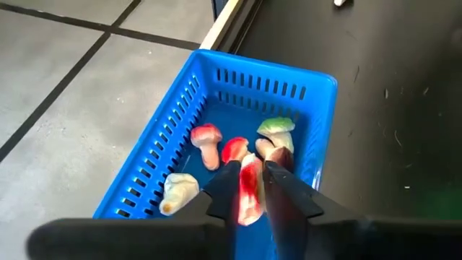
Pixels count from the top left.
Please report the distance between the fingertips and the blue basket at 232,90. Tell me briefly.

About 4.3 inches.

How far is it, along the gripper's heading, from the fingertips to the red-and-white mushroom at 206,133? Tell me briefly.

About 3.0 inches.

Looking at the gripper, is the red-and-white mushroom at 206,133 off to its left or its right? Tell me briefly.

Left!

